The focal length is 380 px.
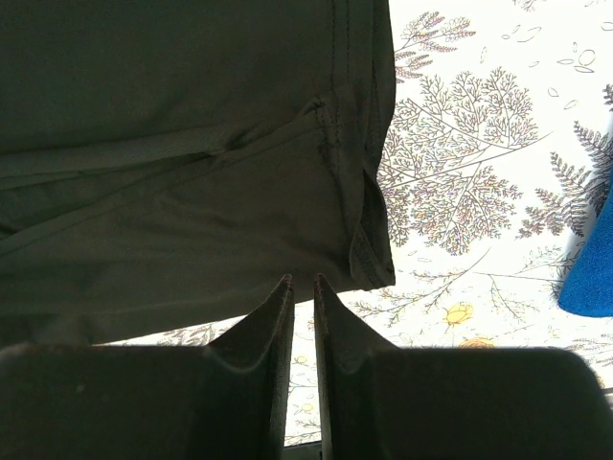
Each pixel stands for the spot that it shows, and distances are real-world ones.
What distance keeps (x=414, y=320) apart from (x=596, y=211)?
0.416 ft

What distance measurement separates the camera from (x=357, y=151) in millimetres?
184

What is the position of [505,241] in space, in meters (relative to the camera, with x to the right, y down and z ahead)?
(0.121, 0.005, 0.228)

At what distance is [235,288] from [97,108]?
5.06 inches

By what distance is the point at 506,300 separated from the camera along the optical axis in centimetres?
25.0

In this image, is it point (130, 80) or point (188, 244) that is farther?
point (188, 244)

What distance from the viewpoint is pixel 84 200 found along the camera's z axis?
0.21 metres

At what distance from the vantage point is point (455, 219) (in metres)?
0.22

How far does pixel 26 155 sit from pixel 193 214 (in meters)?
0.09

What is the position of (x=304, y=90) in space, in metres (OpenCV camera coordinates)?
(-0.001, -0.072, 0.188)

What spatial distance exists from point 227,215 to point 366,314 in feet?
0.38

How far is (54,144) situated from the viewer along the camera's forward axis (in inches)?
7.93

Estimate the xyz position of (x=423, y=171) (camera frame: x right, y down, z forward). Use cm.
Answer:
(6.5, -3.5, 20.8)

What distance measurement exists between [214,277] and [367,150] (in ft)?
0.40

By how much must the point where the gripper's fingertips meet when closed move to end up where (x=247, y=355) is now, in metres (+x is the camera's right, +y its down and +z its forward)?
(-0.010, 0.005, -0.075)

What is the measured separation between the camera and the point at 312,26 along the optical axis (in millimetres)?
174

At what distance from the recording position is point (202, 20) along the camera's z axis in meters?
0.17

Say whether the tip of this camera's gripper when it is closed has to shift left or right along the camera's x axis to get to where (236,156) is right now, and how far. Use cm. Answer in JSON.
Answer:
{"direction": "left", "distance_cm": 3.6}

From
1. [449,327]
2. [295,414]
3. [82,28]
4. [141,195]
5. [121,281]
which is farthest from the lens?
[295,414]

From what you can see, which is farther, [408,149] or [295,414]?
[295,414]

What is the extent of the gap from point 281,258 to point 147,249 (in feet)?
0.27

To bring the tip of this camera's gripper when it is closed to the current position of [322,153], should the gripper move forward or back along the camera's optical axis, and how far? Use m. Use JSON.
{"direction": "forward", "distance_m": 0.045}

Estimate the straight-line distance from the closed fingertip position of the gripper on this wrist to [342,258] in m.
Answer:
0.08

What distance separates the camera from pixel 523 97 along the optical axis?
0.19 metres

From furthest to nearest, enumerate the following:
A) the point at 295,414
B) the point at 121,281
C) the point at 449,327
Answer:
the point at 295,414 > the point at 449,327 > the point at 121,281

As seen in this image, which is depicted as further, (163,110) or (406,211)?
(406,211)

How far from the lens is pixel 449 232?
0.23 m
